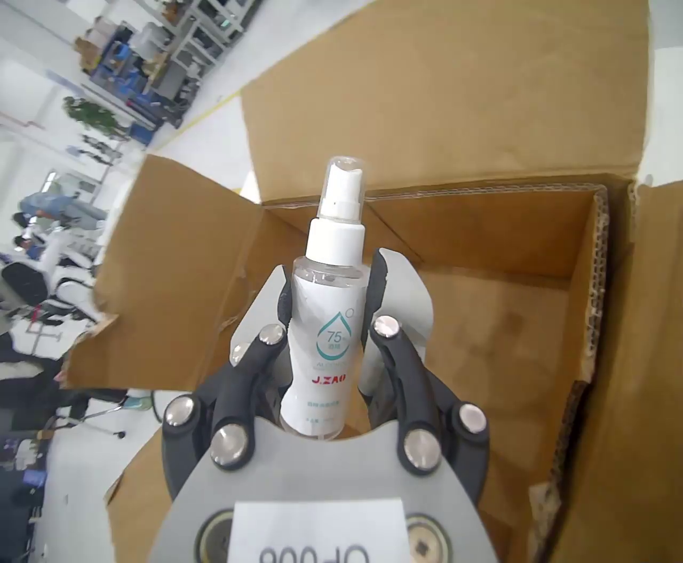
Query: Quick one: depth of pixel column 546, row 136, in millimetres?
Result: 112
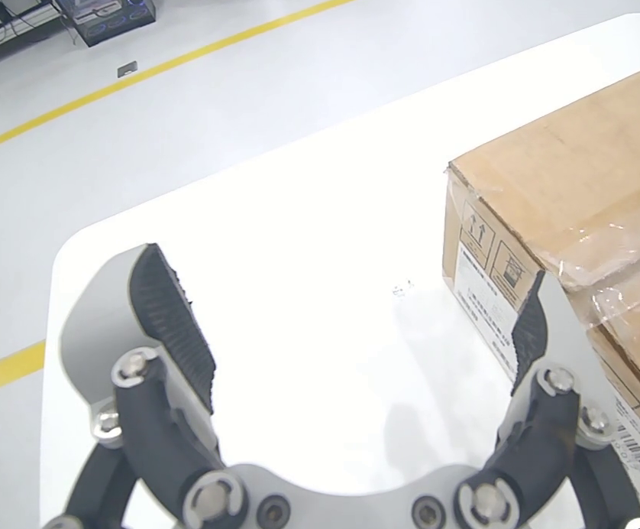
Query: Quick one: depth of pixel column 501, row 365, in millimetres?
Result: 317
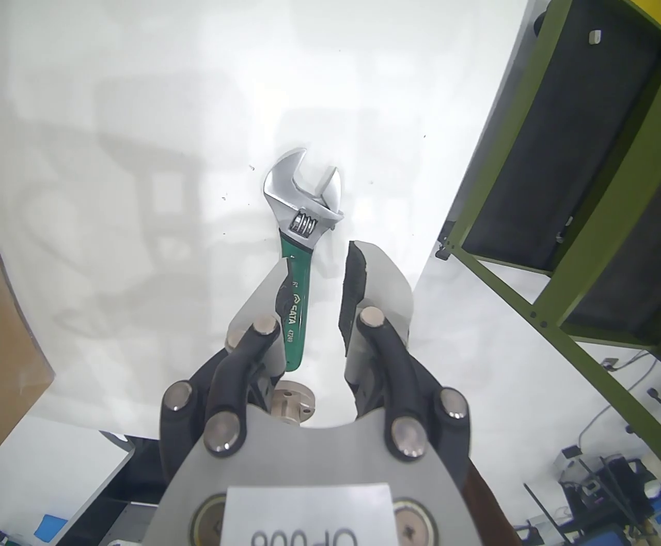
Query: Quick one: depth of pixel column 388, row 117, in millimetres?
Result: 111
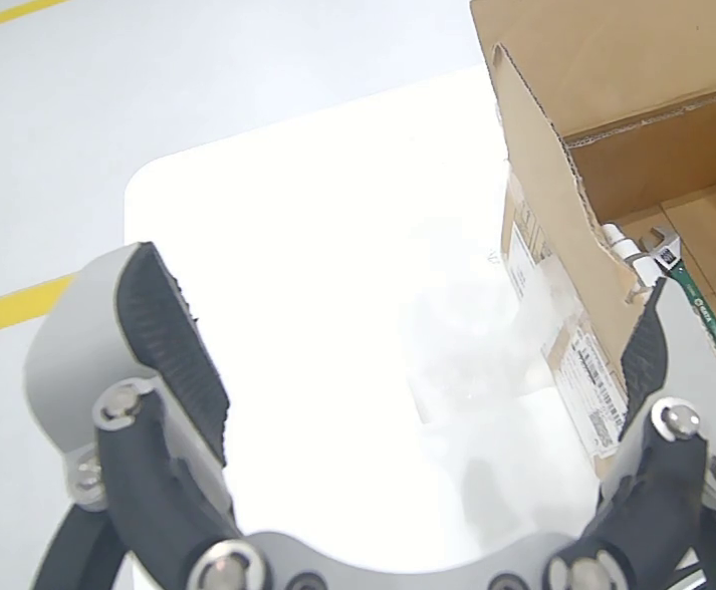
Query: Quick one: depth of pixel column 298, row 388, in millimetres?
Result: 488
